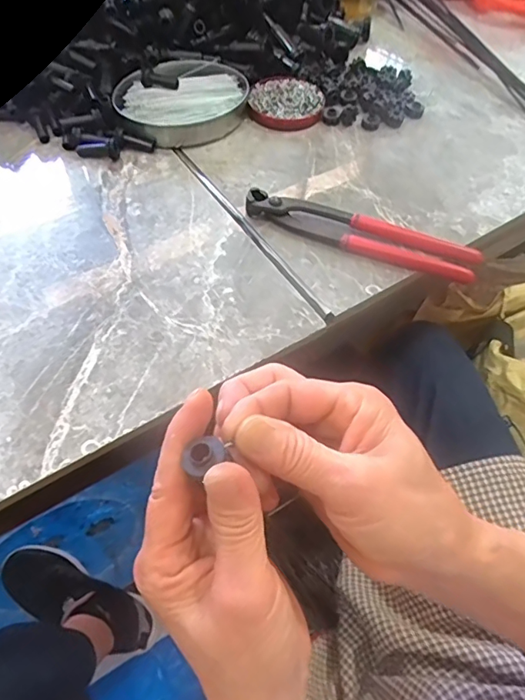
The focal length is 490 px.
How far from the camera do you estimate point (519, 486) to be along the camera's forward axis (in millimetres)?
441

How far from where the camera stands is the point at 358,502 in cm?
20.8

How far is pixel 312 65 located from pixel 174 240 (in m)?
0.303

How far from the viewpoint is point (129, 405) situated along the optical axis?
334 millimetres

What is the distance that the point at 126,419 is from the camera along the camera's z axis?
0.328m

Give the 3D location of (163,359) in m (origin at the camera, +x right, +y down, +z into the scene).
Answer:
(-0.071, 0.007, 0.355)

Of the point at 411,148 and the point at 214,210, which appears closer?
the point at 214,210

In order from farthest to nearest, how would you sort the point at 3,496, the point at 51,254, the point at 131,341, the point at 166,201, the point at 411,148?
the point at 411,148, the point at 166,201, the point at 51,254, the point at 131,341, the point at 3,496

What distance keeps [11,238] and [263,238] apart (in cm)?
21.1

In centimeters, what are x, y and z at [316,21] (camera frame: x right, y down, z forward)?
(6.3, -38.3, 57.6)

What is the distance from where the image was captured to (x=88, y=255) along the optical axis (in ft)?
1.329

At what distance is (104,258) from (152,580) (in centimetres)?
27.3

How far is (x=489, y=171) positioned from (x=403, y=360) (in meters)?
0.203

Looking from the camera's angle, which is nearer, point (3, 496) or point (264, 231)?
point (3, 496)

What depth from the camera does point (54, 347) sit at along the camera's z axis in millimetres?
355

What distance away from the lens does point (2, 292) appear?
0.379 meters

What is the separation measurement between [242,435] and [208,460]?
0.018 metres

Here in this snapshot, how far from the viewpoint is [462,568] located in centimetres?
21.5

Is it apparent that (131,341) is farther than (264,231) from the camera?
No

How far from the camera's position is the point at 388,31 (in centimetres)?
64.8

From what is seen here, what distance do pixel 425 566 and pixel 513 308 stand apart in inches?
18.60

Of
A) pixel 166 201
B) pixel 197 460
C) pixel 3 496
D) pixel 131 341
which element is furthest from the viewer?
pixel 166 201

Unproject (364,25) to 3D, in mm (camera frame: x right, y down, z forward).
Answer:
(122, -389, 590)
